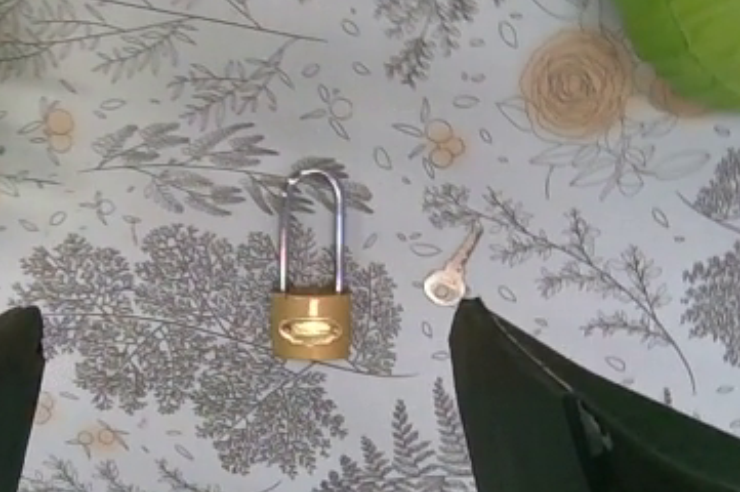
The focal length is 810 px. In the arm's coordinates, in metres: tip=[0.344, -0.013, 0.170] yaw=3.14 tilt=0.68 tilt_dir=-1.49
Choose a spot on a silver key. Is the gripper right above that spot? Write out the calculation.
Silver key: pixel (443, 283)
Spot straight below the gripper: (281, 188)
Gap right in the image ≈ 0.062 m
Gap up in the image ≈ -0.036 m
Image right, in the arm's axes = (cos(yaw), sin(yaw)) = (cos(3.14), sin(3.14)) = (-1.000, 0.002)
Image up, in the arm's axes = (-sin(yaw), cos(yaw)) = (-0.002, -1.000)
Move = gap right × image right + gap up × image up = 0.062 × (-1.000, 0.002) + (-0.036) × (-0.002, -1.000) = (-0.062, 0.036) m
Target = tip + move = (0.344, -0.013) + (-0.062, 0.036) = (0.282, 0.023) m
Length of the move = √((-0.062)² + 0.036²) = 0.072 m
Lined up (within 0.02 m)? 0.072 ≥ 0.02, so no
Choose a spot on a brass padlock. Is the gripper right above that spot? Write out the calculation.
Brass padlock: pixel (310, 314)
Spot straight below the gripper: (281, 188)
Gap right in the image ≈ 0.012 m
Gap up in the image ≈ -0.046 m
Image right, in the arm's axes = (cos(yaw), sin(yaw)) = (cos(3.14), sin(3.14)) = (-1.000, 0.002)
Image up, in the arm's axes = (-sin(yaw), cos(yaw)) = (-0.002, -1.000)
Move = gap right × image right + gap up × image up = 0.012 × (-1.000, 0.002) + (-0.046) × (-0.002, -1.000) = (-0.012, 0.046) m
Target = tip + move = (0.344, -0.013) + (-0.012, 0.046) = (0.332, 0.033) m
Length of the move = √((-0.012)² + 0.046²) = 0.048 m
Lined up (within 0.02 m)? 0.048 ≥ 0.02, so no
